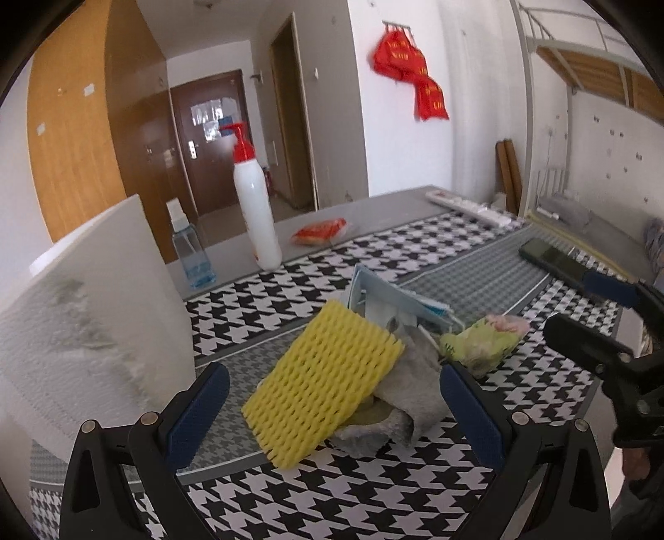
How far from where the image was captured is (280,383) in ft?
0.55

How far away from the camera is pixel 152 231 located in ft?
4.04

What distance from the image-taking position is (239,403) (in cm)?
18.3

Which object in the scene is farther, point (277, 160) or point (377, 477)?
point (277, 160)

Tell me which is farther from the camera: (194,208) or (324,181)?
(194,208)

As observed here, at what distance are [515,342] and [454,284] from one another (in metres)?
0.13

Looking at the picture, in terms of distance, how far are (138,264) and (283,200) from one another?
3255 millimetres

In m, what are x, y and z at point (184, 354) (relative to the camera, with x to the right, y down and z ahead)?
(-0.137, 0.059, 0.200)

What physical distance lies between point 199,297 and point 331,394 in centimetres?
24.8

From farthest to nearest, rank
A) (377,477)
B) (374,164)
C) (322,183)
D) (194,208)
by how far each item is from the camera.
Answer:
(194,208), (322,183), (374,164), (377,477)

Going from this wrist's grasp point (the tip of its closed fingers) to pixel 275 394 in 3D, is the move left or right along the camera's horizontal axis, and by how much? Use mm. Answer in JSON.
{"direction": "left", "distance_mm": 40}

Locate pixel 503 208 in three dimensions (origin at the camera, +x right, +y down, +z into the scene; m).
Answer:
(1.434, -0.682, 1.749)

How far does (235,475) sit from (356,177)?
1.54 metres

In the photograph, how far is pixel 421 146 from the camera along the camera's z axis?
134.6 cm

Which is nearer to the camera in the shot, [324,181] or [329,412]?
[329,412]

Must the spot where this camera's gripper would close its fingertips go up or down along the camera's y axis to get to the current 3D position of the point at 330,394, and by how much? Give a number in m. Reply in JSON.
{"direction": "down", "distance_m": 0.030}

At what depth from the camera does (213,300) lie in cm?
30.3

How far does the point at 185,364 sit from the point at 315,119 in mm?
1914

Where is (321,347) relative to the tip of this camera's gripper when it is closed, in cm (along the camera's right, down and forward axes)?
(-0.9, 0.5, 4.1)

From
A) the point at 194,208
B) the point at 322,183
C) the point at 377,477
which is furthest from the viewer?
the point at 194,208

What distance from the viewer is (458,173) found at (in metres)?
1.58

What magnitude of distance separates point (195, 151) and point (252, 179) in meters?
3.57

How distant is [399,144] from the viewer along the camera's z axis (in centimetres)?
128.3

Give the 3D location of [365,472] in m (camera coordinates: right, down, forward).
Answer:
(0.020, 0.117, 0.133)

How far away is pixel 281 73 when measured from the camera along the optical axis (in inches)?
73.70

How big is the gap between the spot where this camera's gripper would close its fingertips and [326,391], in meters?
0.04

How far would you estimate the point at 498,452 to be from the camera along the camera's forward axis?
0.176 ft
